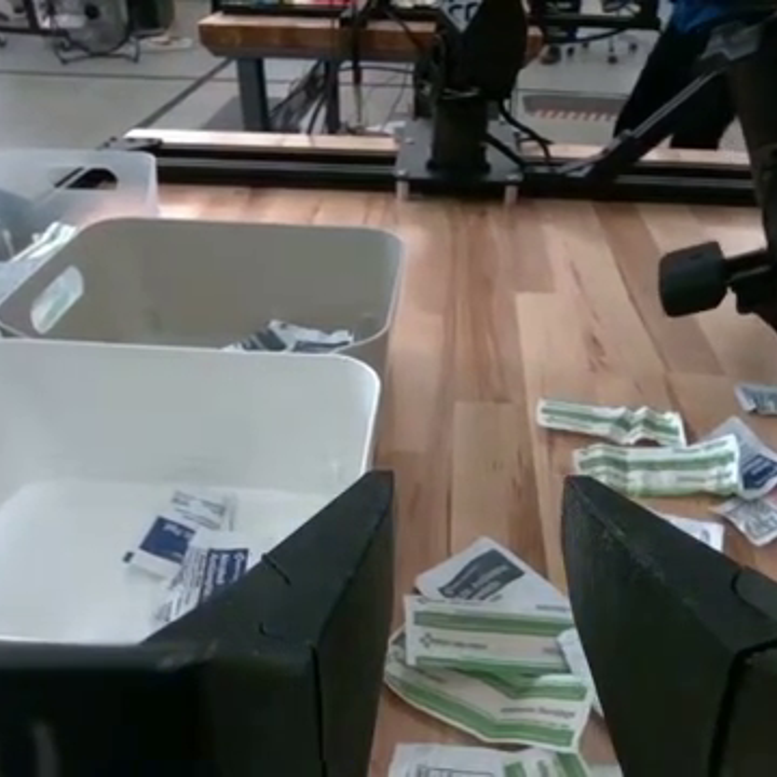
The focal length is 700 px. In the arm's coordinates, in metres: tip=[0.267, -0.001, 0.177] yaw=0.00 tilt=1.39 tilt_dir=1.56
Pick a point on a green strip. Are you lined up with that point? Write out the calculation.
Green strip: at (532, 732)
Spot straight below the gripper: below the picture
Gap right in the picture ≈ 0.030 m
Gap up in the picture ≈ 0.069 m
Picture right, in the arm's axes = (cos(yaw), sin(yaw)) = (cos(0.00), sin(0.00)) = (1.000, 0.000)
Picture up, in the arm's axes = (-sin(yaw), cos(yaw)) = (0.000, 1.000)
Move = gap right * picture right + gap up * picture up = 0.030 * (1.000, 0.000) + 0.069 * (0.000, 1.000) = (0.030, 0.069) m
Goal = tip + move = (0.267, -0.001) + (0.030, 0.069) = (0.297, 0.068) m
Length of the move = sqrt(0.030^2 + 0.069^2) = 0.075 m
Lined up (within 0.02 m)? 0.075 >= 0.02, so no
